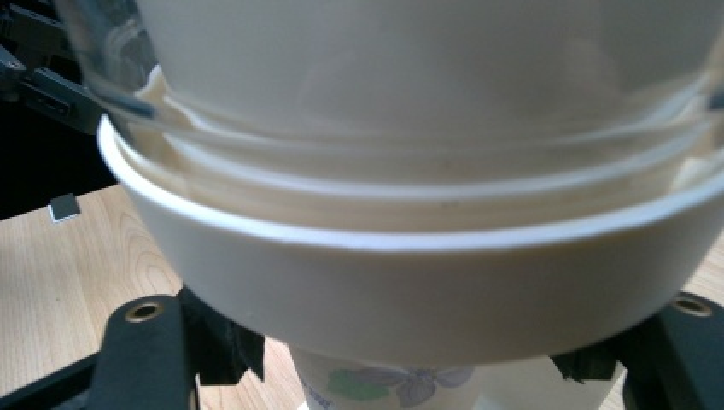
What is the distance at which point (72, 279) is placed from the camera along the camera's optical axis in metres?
0.29

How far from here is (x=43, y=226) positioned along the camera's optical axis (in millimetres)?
345

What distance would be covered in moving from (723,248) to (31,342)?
0.51m

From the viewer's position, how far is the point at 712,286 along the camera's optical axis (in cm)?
26.5

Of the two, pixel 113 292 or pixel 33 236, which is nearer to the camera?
pixel 113 292

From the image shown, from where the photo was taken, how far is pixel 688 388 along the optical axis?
52 mm

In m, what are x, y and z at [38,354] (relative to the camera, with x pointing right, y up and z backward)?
(-0.204, -0.094, -0.233)

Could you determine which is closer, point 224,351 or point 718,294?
point 224,351

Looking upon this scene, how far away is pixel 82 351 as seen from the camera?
233mm

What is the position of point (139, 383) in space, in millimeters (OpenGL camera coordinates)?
(-32, -26, -53)

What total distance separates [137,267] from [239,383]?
0.484 ft

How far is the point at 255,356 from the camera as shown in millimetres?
78

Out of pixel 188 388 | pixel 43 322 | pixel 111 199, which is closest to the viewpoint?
pixel 188 388

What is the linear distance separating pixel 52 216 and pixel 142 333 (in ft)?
1.30

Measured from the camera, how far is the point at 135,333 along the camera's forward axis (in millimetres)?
62

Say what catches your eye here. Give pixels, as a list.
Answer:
- paper cup (402, 386)

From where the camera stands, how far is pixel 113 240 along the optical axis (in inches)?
12.79

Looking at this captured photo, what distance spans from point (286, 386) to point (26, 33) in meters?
0.28
